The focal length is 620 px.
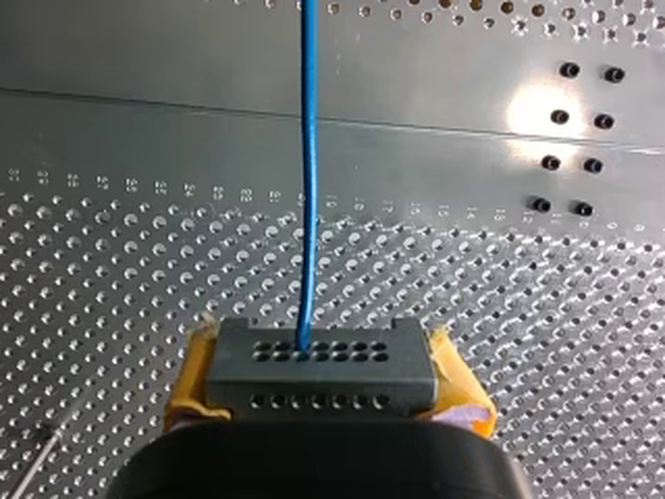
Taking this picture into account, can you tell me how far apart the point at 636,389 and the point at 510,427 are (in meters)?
0.100

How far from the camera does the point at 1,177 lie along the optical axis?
0.426 m

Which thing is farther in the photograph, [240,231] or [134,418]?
[134,418]

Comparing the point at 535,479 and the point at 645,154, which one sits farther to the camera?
the point at 535,479

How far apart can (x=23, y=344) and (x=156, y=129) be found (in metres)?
0.194

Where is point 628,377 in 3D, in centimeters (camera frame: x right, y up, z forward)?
(22.7, -9.8, 49.0)

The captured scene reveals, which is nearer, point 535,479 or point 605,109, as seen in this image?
point 605,109

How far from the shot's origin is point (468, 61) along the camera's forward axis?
1.371ft

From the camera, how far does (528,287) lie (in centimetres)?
46.7

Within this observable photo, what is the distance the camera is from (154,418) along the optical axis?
48.6 cm

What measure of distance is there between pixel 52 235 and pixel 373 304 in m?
0.235

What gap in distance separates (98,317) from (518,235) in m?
0.312

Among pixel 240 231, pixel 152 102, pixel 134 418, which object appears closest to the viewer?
pixel 152 102

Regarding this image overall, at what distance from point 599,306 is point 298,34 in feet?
0.957

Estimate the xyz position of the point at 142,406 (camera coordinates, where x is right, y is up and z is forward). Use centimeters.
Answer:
(-14.9, -12.3, 48.3)

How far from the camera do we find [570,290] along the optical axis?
18.39 inches

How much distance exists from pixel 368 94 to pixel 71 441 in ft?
1.148

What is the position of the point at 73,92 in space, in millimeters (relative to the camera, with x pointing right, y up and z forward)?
(-171, 104, 412)

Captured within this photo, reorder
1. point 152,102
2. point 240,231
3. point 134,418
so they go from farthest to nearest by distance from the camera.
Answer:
1. point 134,418
2. point 240,231
3. point 152,102

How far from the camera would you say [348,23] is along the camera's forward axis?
1.339 feet

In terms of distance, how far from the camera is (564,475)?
513 mm

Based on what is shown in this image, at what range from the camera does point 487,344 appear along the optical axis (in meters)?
0.477

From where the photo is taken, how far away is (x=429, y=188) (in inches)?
17.35
